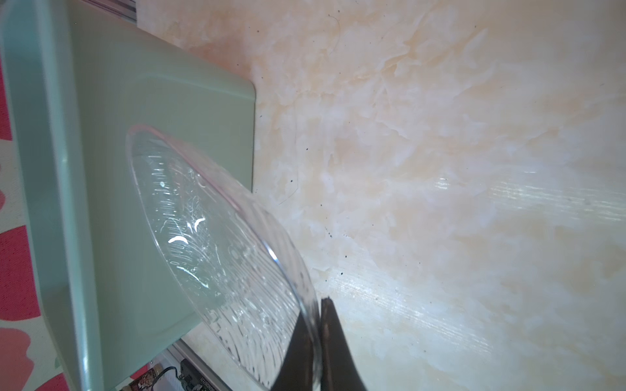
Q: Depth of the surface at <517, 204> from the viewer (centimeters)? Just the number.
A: 17.0
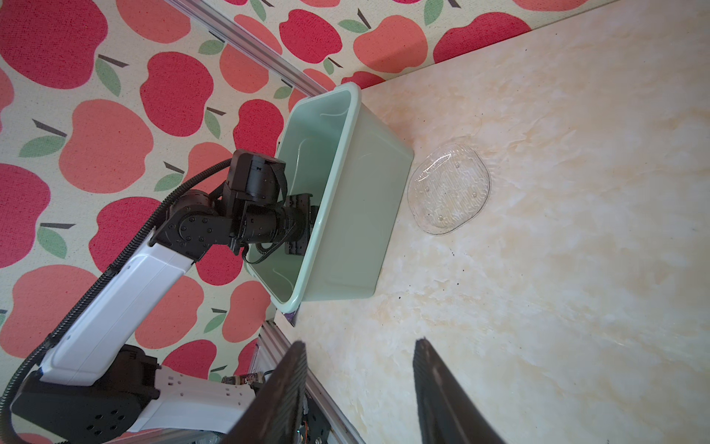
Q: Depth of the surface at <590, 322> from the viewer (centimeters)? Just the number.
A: 27.3
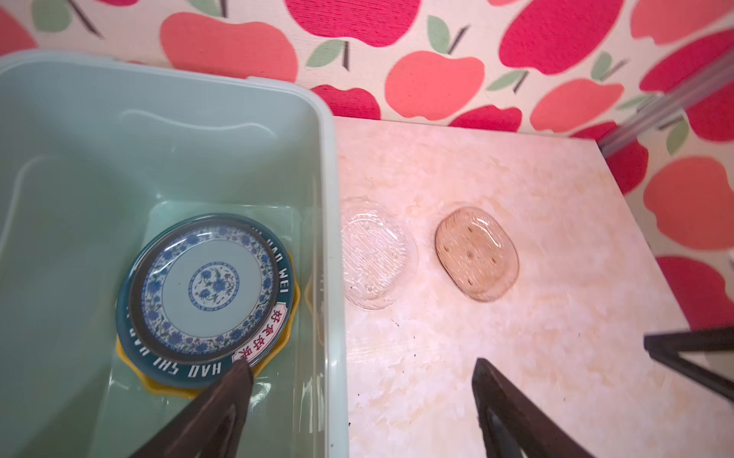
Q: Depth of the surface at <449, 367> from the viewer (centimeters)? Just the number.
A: 36.4
